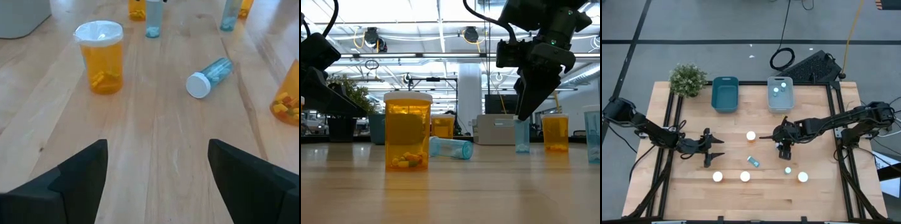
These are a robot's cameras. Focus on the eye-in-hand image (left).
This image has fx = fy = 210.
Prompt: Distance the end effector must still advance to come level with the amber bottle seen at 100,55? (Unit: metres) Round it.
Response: 0.11

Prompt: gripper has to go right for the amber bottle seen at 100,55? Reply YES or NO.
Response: NO

